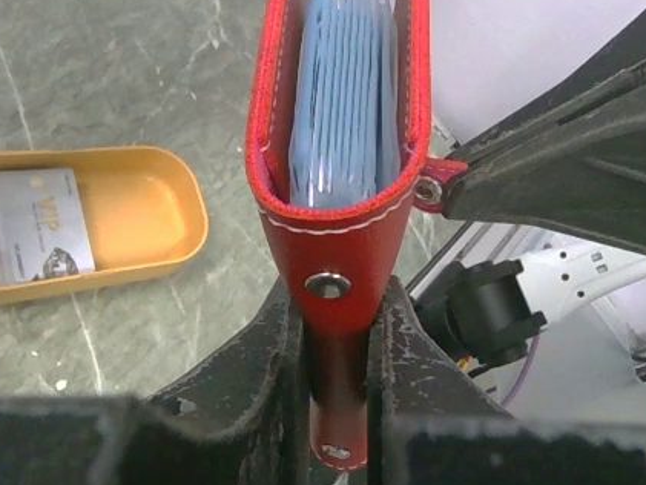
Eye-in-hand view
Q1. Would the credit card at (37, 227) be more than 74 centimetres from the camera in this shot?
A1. no

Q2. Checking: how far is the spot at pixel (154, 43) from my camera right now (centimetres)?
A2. 64.2

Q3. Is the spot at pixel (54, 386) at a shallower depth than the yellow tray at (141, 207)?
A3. yes

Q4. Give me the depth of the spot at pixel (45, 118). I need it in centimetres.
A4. 55.7

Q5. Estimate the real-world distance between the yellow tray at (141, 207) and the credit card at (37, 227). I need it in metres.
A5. 0.092

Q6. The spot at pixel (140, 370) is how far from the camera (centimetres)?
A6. 52.1

